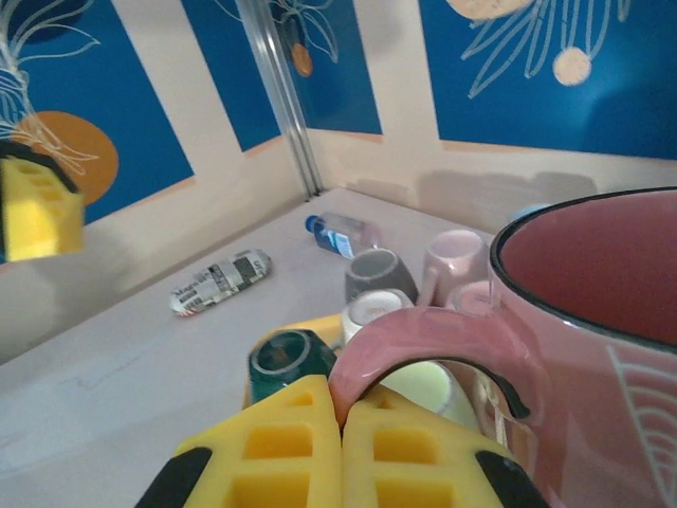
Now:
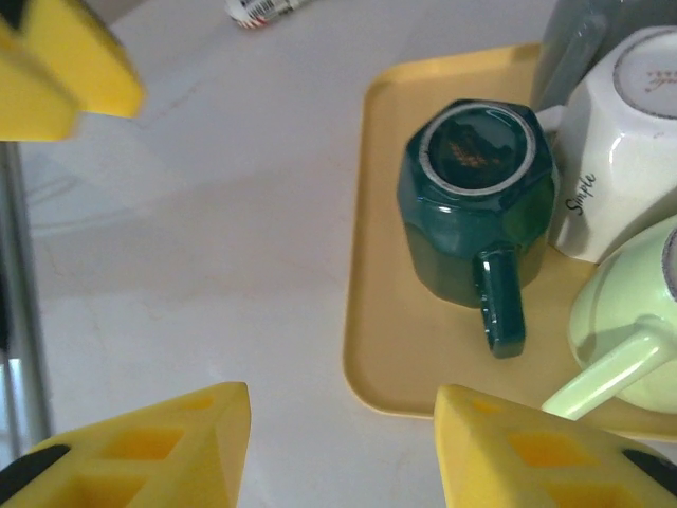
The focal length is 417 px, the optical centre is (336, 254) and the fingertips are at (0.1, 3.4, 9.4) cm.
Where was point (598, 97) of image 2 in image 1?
[343, 321]
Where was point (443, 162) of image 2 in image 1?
[264, 360]
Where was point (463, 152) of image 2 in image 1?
[275, 355]
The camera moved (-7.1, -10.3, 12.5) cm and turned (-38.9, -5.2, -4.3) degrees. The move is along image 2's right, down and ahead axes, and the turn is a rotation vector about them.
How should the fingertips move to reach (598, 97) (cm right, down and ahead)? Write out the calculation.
In image 1: (343, 321)
Lens distortion: small
Corrected for the turn = (343, 321) rotated by (38.9, 5.2, 4.3) degrees = (393, 17)
Parallax in x = 393 - 598 = -205 px
Pixels from centre = 393 - 336 = 57 px
Depth = (focal length · move right - pixels from centre · move ahead) / parallax = (417 · (-7.1) - 57 · 12.5) / (-205) = (-2960.7 - 712.5) / (-205) = -3673.2 / (-205) = 17.9 cm
Right of the camera ≈ 11.4 cm
Down from the camera ≈ -6.8 cm
From the fingertips = (right, down, depth) - fingertips = (11.4, -6.8, 17.9) - (0.1, 3.4, 9.4) = (11.3, -10.2, 8.5) cm
Between the fingers? no
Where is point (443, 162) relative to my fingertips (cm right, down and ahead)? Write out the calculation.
In image 1: (264, 360)
Lens distortion: small
Corrected for the turn = (264, 360) rotated by (38.9, 5.2, 4.3) degrees = (304, 58)
Parallax in x = 304 - 443 = -139 px
Pixels from centre = 304 - 336 = -32 px
Depth = (focal length · move right - pixels from centre · move ahead) / parallax = (417 · (-7.1) - (-32) · 12.5) / (-139) = (-2960.7 - (-400)) / (-139) = -2560.7 / (-139) = 18.4 cm
Right of the camera = (x - centre x) · depth / focal length = (443 - 336) · 18.4 / 417 = 4.7 cm
Down from the camera = (y - centre y) · depth / focal length = (162 - 254) · 18.4 / 417 = -4.1 cm
From the fingertips = (right, down, depth) - fingertips = (4.7, -4.1, 18.4) - (0.1, 3.4, 9.4) = (4.6, -7.5, 9.0) cm
Between the fingers? no
